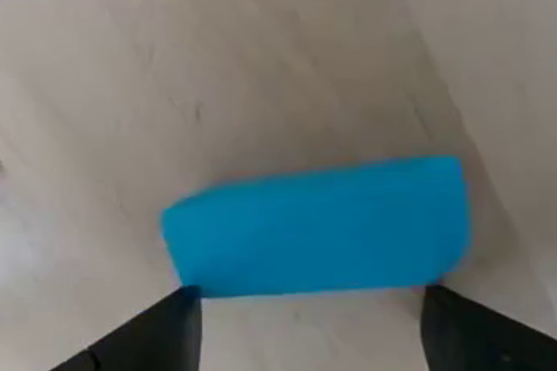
The z-distance from the camera to the light-blue eraser is 94 millimeters.
